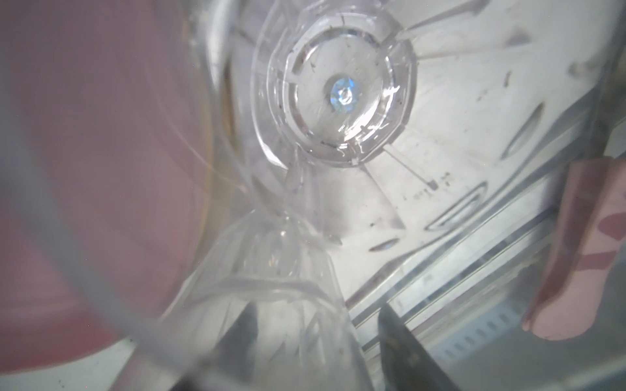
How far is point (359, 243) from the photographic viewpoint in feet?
0.443

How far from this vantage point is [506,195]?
0.426 feet

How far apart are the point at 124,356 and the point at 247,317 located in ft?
0.483

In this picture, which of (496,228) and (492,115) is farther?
(496,228)

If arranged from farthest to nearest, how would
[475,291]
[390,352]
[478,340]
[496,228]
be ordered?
[478,340] → [475,291] → [496,228] → [390,352]

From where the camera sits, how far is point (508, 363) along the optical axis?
20.7 centimetres

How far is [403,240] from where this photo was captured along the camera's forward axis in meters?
0.137

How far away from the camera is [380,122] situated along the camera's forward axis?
10.5cm

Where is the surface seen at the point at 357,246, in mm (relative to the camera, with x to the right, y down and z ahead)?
(28, 32, 136)

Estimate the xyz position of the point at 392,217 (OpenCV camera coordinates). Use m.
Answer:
(0.047, 0.015, 0.129)

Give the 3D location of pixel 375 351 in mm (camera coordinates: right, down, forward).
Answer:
(53, 125, 183)

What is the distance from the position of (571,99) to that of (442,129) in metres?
0.065

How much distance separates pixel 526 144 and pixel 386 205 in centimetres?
7.8

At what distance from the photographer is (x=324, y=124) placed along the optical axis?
0.337ft

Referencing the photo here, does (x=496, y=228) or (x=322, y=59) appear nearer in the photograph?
(x=322, y=59)

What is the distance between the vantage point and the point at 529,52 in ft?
0.319

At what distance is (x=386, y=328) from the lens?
0.278 ft

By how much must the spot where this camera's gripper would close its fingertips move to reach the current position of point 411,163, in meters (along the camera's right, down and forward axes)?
(0.053, -0.064, 0.021)

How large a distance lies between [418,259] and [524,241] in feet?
0.232

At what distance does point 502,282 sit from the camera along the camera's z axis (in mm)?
159

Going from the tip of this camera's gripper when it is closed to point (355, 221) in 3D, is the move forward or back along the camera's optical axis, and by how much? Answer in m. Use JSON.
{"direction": "forward", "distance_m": 0.034}

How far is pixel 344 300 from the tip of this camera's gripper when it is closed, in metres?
0.069

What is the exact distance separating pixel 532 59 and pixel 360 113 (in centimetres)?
8.0

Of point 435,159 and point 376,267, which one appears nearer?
point 435,159

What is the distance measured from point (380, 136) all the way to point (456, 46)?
0.149 ft

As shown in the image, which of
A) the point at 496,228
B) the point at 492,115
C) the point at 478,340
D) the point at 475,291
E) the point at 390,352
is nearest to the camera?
the point at 390,352

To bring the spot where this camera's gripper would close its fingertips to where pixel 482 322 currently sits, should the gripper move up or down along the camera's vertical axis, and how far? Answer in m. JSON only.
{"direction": "down", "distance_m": 0.049}
